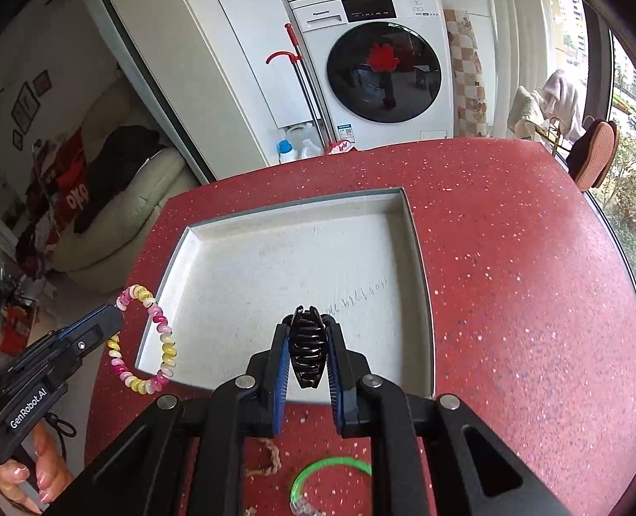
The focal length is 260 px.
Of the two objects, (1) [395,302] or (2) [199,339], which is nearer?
(1) [395,302]

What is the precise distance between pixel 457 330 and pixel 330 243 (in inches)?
6.31

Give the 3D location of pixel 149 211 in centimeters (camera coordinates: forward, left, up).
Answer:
(78.2, 60.6, 17.7)

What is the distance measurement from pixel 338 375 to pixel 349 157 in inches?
14.47

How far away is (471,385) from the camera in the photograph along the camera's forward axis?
0.162m

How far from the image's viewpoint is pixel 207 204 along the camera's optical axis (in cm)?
42.1

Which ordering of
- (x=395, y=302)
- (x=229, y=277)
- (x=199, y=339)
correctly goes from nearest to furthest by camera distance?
(x=395, y=302) < (x=199, y=339) < (x=229, y=277)

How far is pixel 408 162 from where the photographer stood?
1.116 feet

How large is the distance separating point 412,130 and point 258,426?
129.4cm

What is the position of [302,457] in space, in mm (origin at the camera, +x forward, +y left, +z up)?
(163, 10, -161)

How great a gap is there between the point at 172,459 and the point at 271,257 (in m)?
0.258

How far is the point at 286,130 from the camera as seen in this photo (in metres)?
1.186

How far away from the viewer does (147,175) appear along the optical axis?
31.95 inches

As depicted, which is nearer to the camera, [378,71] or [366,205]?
[366,205]

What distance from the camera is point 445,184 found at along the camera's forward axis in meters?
0.296

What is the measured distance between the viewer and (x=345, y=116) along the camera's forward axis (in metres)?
1.055

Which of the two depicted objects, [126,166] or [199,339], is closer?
[199,339]

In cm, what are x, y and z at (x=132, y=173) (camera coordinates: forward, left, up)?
(88.9, 81.9, 39.0)

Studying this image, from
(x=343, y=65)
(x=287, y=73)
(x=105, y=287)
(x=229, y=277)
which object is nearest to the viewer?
(x=229, y=277)

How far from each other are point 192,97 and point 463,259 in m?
0.976

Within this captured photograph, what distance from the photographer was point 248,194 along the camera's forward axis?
1.299ft

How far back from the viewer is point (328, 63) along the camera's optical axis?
0.846 meters

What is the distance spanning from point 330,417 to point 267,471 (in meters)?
0.074
